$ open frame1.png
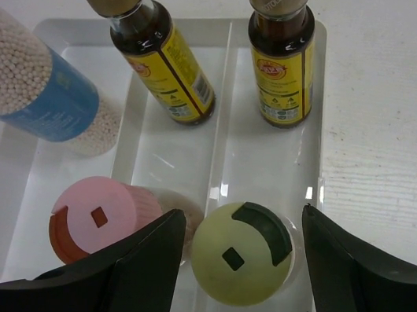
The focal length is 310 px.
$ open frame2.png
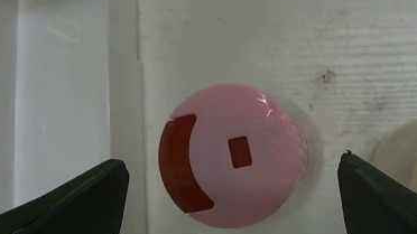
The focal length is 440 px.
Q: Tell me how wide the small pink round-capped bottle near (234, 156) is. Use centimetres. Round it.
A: 5 centimeters
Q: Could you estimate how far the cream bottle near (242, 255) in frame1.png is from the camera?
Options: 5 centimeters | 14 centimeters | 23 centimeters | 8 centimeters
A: 14 centimeters
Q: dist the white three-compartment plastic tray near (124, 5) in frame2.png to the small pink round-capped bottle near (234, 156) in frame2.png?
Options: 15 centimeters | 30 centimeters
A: 15 centimeters
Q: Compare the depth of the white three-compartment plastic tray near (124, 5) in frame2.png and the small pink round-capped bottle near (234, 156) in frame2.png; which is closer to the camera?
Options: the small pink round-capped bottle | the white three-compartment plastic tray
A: the small pink round-capped bottle
